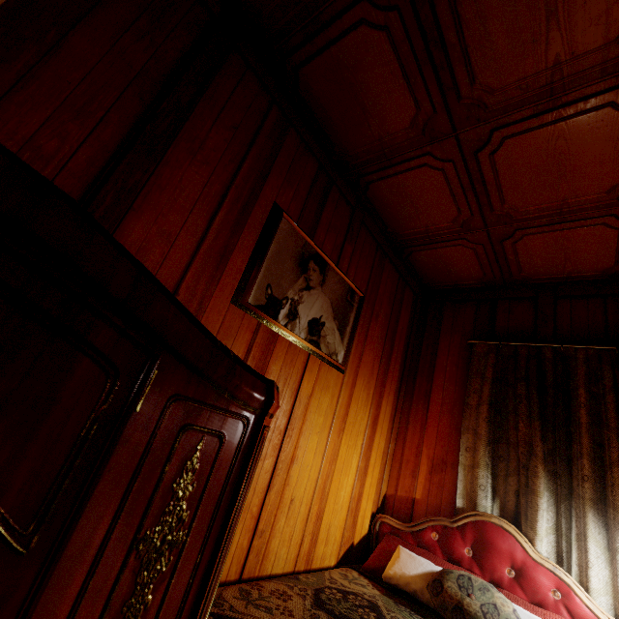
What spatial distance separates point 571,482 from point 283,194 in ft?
8.27

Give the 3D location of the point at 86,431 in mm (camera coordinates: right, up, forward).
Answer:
(-442, -242, 613)

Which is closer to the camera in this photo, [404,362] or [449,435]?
[449,435]

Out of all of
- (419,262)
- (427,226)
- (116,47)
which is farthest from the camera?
(419,262)

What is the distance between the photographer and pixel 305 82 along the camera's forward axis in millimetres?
1720

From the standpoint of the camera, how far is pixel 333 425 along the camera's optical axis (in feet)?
6.86

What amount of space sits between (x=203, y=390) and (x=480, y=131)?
1890 mm

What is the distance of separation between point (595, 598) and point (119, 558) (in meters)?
2.43

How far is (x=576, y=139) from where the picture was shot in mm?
1574

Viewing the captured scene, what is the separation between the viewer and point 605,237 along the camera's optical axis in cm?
204

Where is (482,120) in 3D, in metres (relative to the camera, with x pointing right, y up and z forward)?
(0.91, 0.99, 1.62)

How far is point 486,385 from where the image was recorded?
96.9 inches

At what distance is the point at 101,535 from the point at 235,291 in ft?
3.41

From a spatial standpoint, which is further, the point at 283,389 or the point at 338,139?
the point at 338,139

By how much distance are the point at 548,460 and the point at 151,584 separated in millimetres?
2353

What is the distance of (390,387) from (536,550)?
4.35 feet

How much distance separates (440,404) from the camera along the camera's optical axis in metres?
2.70

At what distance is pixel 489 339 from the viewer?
258cm

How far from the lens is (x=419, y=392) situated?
2863 mm

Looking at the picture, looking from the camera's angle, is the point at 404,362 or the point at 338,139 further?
the point at 404,362

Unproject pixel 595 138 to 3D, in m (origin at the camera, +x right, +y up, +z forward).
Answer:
(1.43, 0.85, 1.55)

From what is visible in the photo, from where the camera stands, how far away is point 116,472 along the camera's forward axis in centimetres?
66

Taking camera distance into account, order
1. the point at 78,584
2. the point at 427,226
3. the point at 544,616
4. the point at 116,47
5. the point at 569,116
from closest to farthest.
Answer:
the point at 78,584 < the point at 116,47 < the point at 569,116 < the point at 544,616 < the point at 427,226
